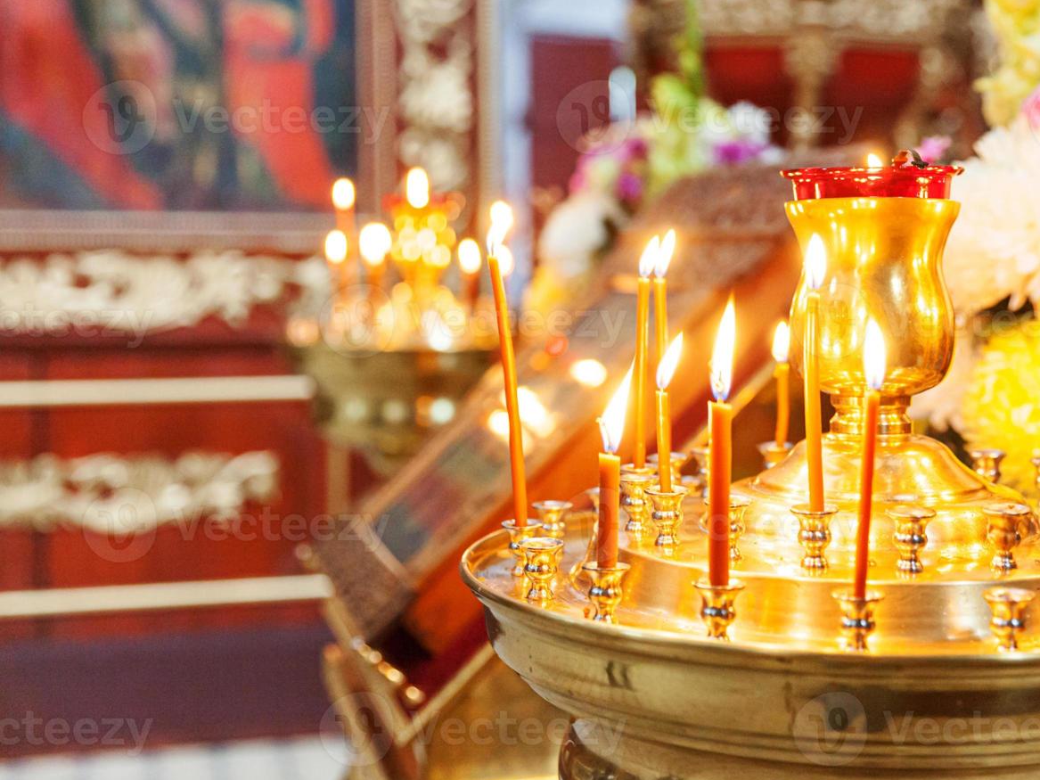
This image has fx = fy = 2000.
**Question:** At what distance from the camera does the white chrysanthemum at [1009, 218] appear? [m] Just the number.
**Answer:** 1.05

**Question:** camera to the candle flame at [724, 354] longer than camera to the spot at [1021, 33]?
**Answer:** No

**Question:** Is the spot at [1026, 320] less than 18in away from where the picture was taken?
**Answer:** No

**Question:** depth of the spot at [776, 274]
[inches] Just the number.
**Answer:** 52

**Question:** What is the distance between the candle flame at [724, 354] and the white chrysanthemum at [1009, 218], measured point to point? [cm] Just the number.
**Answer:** 33

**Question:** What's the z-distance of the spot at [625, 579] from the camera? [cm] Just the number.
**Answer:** 78

